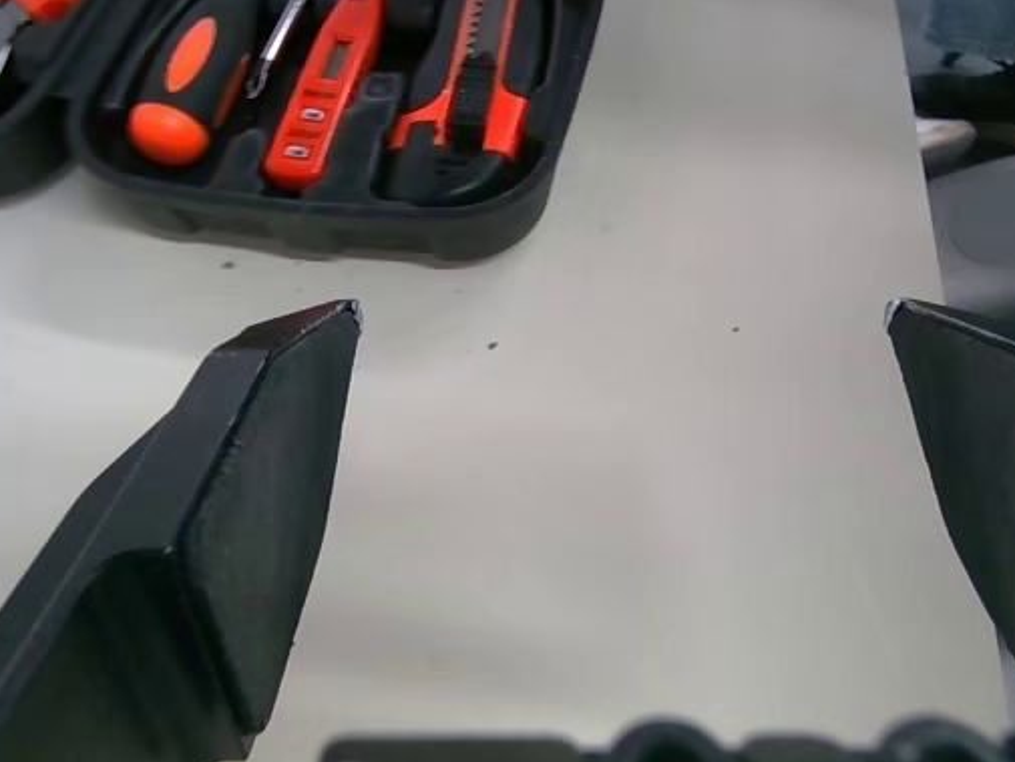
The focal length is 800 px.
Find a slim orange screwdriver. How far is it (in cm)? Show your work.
Pixel: (332, 77)
Edge pixels: (310, 52), (364, 75)
Span in pixels = √((364 - 310)² + (75 - 52)²) = 59 px
Real span ≈ 1.8 cm
Distance from the camera = focal length × real span / span in pixels = 800 × 1.8 / 59 = 24.4 cm
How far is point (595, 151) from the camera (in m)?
0.249
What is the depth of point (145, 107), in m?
0.221
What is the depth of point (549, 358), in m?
0.211
